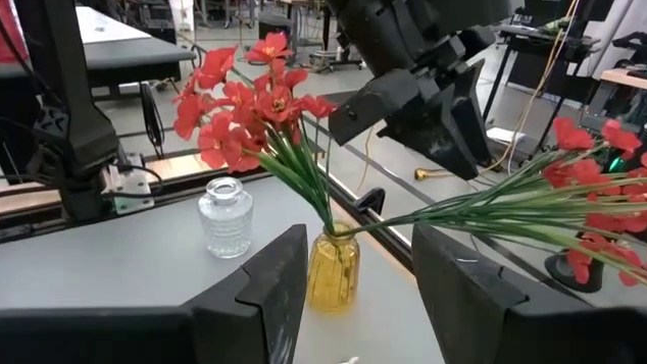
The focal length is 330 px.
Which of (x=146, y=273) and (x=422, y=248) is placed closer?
(x=422, y=248)

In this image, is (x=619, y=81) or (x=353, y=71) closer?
(x=619, y=81)

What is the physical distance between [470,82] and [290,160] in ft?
0.524

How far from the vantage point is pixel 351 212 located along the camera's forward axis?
56.5 cm

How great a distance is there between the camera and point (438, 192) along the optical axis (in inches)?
91.25

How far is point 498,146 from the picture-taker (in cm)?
280.3

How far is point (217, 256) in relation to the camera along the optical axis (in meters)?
0.459

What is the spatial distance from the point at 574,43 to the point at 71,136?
280.6 cm

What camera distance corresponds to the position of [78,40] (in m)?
0.374

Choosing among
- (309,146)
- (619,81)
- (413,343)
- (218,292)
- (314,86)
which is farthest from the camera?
(314,86)

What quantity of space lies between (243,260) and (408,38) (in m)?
0.354

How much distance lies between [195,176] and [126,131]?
93.19 inches

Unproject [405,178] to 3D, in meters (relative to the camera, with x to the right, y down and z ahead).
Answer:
(0.606, -0.022, 2.433)

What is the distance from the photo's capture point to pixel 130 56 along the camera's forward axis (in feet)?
2.473

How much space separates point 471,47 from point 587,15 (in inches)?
101.59

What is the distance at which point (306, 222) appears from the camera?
0.538 meters

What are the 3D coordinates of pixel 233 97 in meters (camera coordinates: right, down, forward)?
(-0.068, -0.063, 0.249)

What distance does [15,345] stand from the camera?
0.036 meters

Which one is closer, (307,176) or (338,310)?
(307,176)

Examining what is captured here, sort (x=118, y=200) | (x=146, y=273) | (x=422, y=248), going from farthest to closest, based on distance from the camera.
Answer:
(x=118, y=200) → (x=146, y=273) → (x=422, y=248)

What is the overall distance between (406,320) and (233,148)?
0.983 feet

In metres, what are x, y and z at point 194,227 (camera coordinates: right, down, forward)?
(-0.195, 0.070, 0.503)

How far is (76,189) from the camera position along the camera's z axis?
0.451 metres
